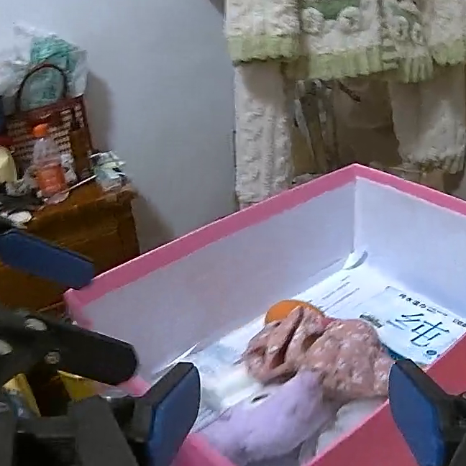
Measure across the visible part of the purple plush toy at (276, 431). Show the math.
Physical span ≈ 3.8 cm
Endpoints: (255, 396), (288, 452)
Apparent span = √((288 − 255)² + (452 − 396)²) = 65 px
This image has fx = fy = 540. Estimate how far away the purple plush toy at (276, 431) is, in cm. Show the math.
Distance from the camera = focal length × physical span / apparent span = 540 × 3.8 / 65 = 31.6 cm
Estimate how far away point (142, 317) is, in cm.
37.4
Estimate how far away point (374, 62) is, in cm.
96.1
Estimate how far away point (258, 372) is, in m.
0.323
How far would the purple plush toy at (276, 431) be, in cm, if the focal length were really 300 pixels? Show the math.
Distance from the camera = focal length × physical span / apparent span = 300 × 3.8 / 65 = 17.5 cm
